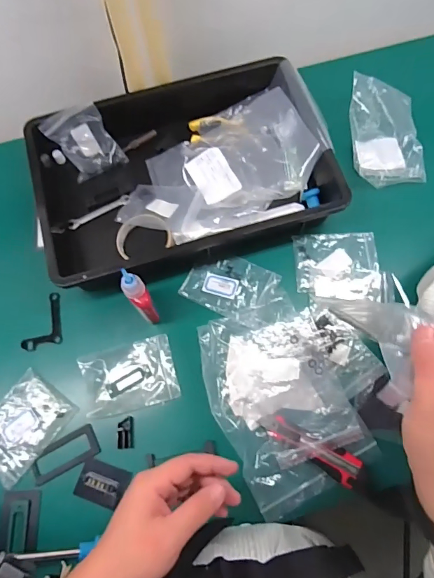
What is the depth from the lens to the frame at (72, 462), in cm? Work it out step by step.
Edges: (32, 471), (96, 436)
Physical span parallel to the image plane ≈ 10.1 cm
Span in pixels = √((96 - 32)² + (471 - 436)²) = 73 px
Focal length ≈ 410 px
Depth = focal length · physical span / span in pixels = 410 · 10.1 / 73 = 56.7 cm
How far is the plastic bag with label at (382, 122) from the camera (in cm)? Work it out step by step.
Edges: (363, 74), (378, 189)
Physical span parallel to the image plane ≈ 19.4 cm
Span in pixels = √((378 - 363)² + (189 - 74)²) = 116 px
Depth = focal length · physical span / span in pixels = 410 · 19.4 / 116 = 68.6 cm
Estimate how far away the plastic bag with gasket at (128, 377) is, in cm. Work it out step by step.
Edges: (86, 392), (174, 366)
Physical span parallel to the image plane ≈ 13.0 cm
Span in pixels = √((174 - 86)² + (392 - 366)²) = 92 px
Depth = focal length · physical span / span in pixels = 410 · 13.0 / 92 = 57.9 cm
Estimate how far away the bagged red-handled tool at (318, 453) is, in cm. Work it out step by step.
Edges: (271, 418), (357, 477)
Physical span parallel to the image plane ≈ 13.7 cm
Span in pixels = √((357 - 271)² + (477 - 418)²) = 104 px
Depth = focal length · physical span / span in pixels = 410 · 13.7 / 104 = 54.0 cm
